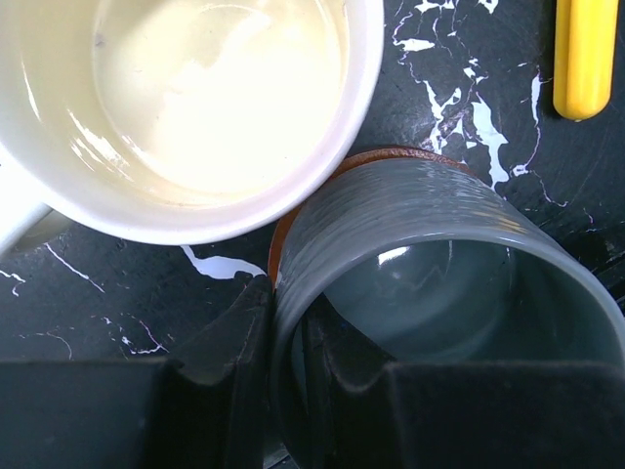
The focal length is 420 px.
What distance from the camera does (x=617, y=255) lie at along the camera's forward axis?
204mm

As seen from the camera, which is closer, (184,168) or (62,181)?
(62,181)

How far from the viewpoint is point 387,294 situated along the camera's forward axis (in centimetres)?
17.9

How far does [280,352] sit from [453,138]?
0.126 m

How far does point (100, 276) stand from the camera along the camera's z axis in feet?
0.650

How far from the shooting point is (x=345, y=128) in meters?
0.088

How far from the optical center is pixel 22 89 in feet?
0.305

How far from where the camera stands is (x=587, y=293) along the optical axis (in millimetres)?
110

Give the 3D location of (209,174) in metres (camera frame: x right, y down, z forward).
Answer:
(-0.043, -0.025, 0.175)

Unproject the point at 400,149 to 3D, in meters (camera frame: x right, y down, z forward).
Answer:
(0.037, -0.036, 0.181)

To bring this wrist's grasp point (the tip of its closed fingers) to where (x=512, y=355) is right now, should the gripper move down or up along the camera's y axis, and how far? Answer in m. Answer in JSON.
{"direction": "down", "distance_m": 0.025}

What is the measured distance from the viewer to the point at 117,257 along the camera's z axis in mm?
196

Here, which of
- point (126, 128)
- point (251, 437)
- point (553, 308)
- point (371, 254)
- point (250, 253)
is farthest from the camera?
point (250, 253)

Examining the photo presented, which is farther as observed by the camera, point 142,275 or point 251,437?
point 142,275

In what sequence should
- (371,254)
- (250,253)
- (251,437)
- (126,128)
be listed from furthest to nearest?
(250,253)
(126,128)
(371,254)
(251,437)

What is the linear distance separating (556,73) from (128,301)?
8.45 inches

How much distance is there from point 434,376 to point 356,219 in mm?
89

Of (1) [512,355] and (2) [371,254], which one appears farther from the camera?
(1) [512,355]

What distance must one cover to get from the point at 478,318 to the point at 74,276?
18.4 cm

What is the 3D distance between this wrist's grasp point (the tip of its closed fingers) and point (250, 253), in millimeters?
53

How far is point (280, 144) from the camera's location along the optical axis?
0.572 ft

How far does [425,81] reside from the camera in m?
0.179

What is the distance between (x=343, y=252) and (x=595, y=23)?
0.138m

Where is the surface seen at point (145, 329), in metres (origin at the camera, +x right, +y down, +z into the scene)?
(-0.083, 0.048, 0.207)

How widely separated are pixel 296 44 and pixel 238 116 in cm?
3.6

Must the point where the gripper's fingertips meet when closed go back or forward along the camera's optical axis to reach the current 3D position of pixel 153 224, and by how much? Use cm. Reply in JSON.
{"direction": "back", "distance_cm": 5.5}

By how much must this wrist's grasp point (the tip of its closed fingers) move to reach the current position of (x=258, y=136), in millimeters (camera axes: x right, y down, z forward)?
(-13, -60, 24)
